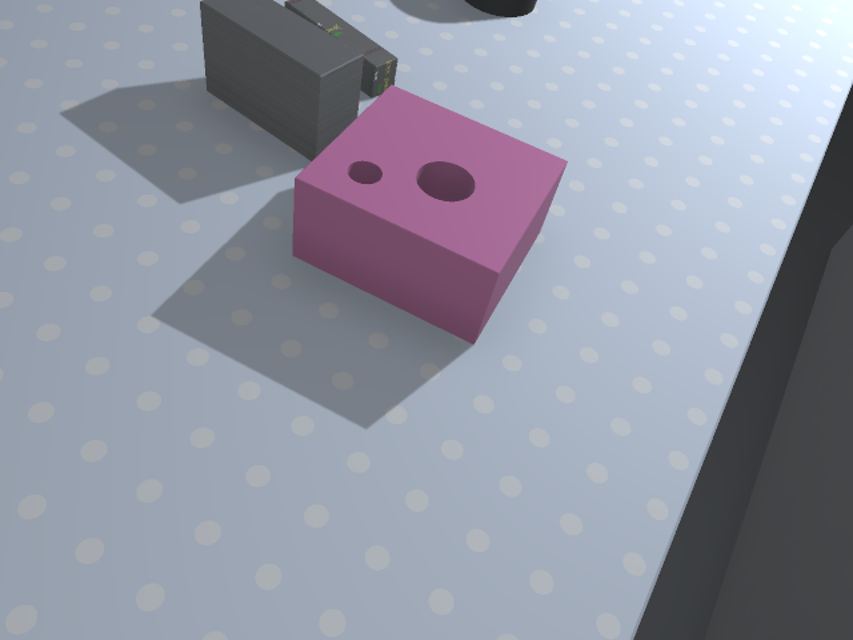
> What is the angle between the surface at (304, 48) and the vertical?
roughly 90 deg
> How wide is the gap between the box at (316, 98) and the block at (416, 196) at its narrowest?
roughly 1.1 inches
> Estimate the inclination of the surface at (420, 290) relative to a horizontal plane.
roughly 90 deg
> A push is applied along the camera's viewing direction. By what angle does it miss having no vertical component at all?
roughly 50 deg
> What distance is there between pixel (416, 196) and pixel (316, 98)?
roughly 4.7 inches
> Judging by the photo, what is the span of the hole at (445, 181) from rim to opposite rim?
roughly 1.4 inches
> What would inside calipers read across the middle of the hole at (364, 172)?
roughly 0.8 inches
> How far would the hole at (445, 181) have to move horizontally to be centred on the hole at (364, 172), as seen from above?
roughly 1.9 inches
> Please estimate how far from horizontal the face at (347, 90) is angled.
roughly 90 deg
